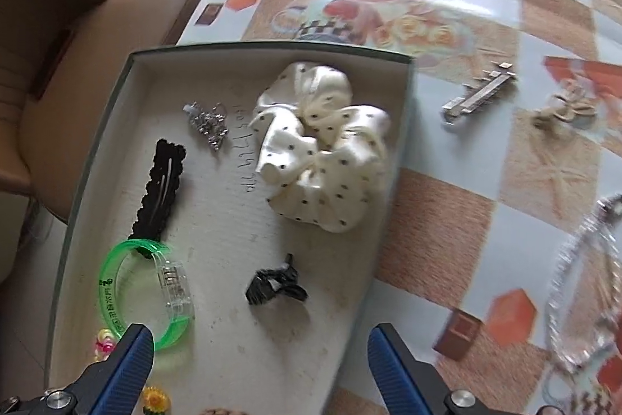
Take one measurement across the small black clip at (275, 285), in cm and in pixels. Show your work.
Real size ≈ 3.2 cm
Edges: (246, 297), (298, 276)
Apparent size = √((298 - 246)² + (297 - 276)²) = 56 px
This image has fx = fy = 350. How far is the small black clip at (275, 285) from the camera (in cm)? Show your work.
Depth = focal length · real size / apparent size = 350 · 3.2 / 56 = 20.0 cm
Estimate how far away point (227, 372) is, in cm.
20.4
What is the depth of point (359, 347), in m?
0.179
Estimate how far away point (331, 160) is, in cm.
14.0
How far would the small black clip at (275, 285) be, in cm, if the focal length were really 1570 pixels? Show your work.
Depth = focal length · real size / apparent size = 1570 · 3.2 / 56 = 89.7 cm
